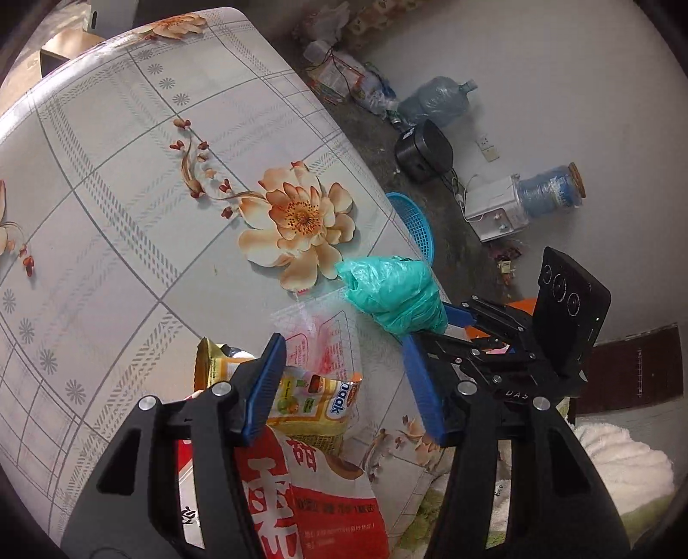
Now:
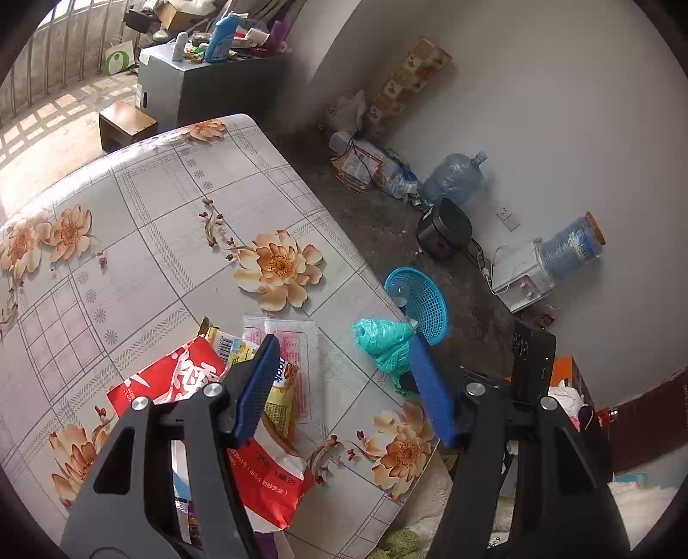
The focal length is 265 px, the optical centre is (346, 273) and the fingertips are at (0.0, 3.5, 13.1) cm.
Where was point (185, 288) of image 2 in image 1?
[165, 280]
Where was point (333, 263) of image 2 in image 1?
[365, 209]
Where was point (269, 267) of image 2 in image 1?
[288, 222]
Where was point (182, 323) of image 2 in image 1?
[173, 342]
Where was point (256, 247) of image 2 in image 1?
[265, 190]
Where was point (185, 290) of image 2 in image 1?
[166, 283]
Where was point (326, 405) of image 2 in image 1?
[373, 398]
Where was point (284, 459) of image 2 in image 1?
[355, 487]
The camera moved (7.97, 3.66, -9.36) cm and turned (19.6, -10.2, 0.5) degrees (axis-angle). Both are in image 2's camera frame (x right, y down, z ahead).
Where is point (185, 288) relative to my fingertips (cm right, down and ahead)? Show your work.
Same point in image 1: (165, 280)
Lens distortion: large, but it has little effect on this depth
Without the rotation = (165, 280) rotated by (-19.6, 10.2, -0.5) degrees = (219, 371)
Shift in y = 371 - 288 = 83 px
Pixels from centre = 371 - 273 = 98 px
Depth = (focal length × move down - pixels from centre × move ahead) / shift = (265 × 3.66 - 98 × (-9.36)) / 83 = (969.9 - (-917.28)) / 83 = 1887.18 / 83 = 22.7 cm
Right of the camera ≈ -15.9 cm
Down from the camera ≈ 1.6 cm
Offset = (right, down, depth) - fingertips = (-15.9, 1.6, 22.7) - (0.0, 3.5, 13.1) = (-15.9, -1.9, 9.6) cm
Is that point where the fingertips would close? no
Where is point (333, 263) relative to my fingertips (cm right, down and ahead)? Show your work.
Same point in image 1: (365, 209)
Lens distortion: small
Without the rotation = (365, 209) rotated by (-19.6, 10.2, -0.5) degrees = (413, 300)
Shift in x = 413 - 333 = 80 px
Pixels from centre = 413 - 346 = 67 px
Depth = (focal length × move right - pixels from centre × move ahead) / shift = (265 × 7.97 - 67 × (-9.36)) / 80 = (2112.05 - (-627.12)) / 80 = 2739.17 / 80 = 34.2 cm
Right of the camera = (x - centre x) × depth / focal length = (333 - 346) × 34.2 / 265 = -1.7 cm
Down from the camera = (y - centre y) × depth / focal length = (263 - 273) × 34.2 / 265 = -1.3 cm
Offset = (right, down, depth) - fingertips = (-1.7, -1.3, 34.2) - (0.0, 3.5, 13.1) = (-1.7, -4.8, 21.1) cm
Is that point where the fingertips would close? no
